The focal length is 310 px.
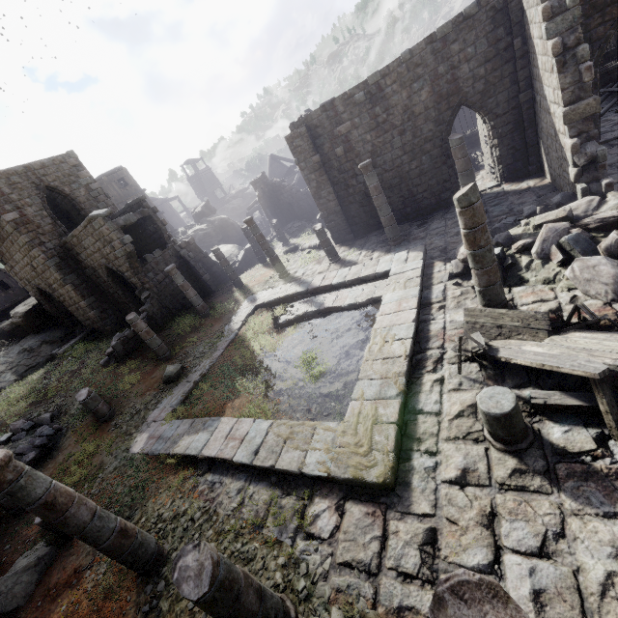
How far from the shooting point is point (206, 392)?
1188 cm

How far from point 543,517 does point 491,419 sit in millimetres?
1364

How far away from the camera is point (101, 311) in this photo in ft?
65.3

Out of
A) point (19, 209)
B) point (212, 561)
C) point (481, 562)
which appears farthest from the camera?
point (19, 209)

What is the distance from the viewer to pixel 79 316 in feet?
68.6

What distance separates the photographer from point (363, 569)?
192 inches

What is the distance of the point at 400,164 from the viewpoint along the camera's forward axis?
15.4m

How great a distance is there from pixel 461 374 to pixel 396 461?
2495 millimetres

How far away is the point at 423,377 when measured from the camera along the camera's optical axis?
24.3ft

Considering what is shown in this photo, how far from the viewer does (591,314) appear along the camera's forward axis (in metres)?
5.92

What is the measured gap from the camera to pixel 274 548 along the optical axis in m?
5.77

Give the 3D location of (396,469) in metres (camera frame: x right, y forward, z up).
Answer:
(1.61, 5.70, -2.96)

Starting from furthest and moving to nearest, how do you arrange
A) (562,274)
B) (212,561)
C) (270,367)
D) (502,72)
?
(502,72) → (270,367) → (562,274) → (212,561)

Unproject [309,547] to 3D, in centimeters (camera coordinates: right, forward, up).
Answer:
(1, 552, -425)

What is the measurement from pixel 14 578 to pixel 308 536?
7.53 m

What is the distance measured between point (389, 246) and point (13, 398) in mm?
19918

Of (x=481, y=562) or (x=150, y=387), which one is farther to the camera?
(x=150, y=387)

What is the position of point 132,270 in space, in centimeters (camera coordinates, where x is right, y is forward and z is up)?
(-978, 1714, 212)

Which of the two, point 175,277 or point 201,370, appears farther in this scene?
point 175,277

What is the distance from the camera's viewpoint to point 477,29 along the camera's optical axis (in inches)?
464

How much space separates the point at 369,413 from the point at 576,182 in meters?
9.12

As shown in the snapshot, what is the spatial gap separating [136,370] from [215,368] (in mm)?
4654

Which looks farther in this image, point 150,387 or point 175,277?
point 175,277
